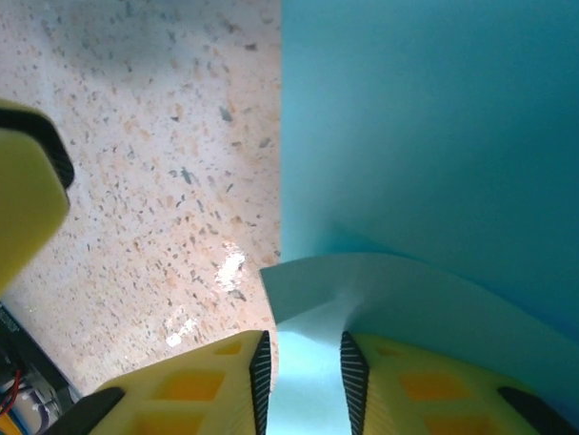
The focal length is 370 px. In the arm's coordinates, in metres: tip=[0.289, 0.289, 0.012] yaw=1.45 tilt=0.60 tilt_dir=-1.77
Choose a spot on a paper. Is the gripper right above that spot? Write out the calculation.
Paper: pixel (445, 120)
Where the gripper would land: (317, 339)
Offset right in the image ≈ 0.024 m
Offset up in the image ≈ 0.057 m
Image right, in the arm's axes = (cos(yaw), sin(yaw)) = (cos(1.45), sin(1.45)) = (0.121, 0.993)
Image up, in the arm's axes = (-sin(yaw), cos(yaw)) = (-0.993, 0.121)
Move = offset right × image right + offset up × image up = 0.024 × (0.121, 0.993) + 0.057 × (-0.993, 0.121) = (-0.054, 0.031) m
Goal = tip + move = (0.289, 0.289) + (-0.054, 0.031) = (0.235, 0.320) m
Length of the move = √((-0.054)² + 0.031²) = 0.062 m
Lined up (within 0.02 m)? 0.062 ≥ 0.02, so no
